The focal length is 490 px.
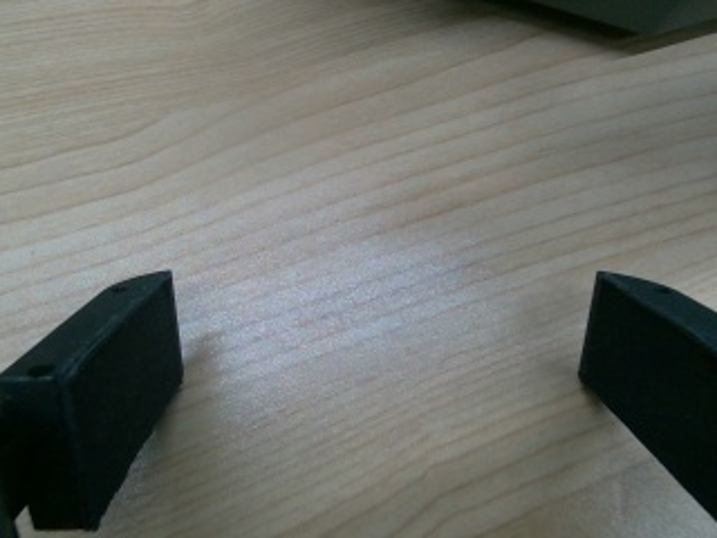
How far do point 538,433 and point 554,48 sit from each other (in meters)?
0.151

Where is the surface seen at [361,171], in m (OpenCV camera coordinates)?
(0.001, -0.032, 0.162)

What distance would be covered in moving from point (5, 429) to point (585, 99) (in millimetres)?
196

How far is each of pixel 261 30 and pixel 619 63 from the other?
14.2 centimetres

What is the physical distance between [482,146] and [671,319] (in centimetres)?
10.1

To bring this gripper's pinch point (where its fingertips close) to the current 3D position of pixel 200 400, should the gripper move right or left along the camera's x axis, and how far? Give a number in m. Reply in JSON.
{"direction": "left", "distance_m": 0.044}

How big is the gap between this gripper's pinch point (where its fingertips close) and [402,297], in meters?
0.028

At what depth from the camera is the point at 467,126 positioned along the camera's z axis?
0.173 metres

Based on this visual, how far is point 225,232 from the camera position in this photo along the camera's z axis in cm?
14.6

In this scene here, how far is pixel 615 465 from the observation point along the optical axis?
124 millimetres

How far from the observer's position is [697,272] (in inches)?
5.89

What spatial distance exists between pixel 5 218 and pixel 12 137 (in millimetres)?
34

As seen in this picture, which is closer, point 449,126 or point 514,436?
point 514,436

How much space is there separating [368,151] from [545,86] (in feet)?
0.246

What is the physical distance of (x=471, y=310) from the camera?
0.139 m

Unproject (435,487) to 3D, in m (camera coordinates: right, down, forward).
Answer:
(0.019, 0.053, 0.118)

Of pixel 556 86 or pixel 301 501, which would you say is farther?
pixel 556 86

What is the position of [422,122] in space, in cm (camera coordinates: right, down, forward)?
(2.2, -5.2, 17.3)

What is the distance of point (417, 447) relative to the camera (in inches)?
4.80

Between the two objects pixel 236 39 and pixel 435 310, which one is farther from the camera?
pixel 236 39

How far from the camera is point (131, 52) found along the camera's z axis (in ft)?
0.590

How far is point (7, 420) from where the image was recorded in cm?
6.0

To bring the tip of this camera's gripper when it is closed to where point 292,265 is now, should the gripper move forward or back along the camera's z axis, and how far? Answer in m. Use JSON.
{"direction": "forward", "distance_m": 0.030}

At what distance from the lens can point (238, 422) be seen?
122mm

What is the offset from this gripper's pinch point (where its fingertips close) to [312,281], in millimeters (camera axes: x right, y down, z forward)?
(-17, -4, 28)
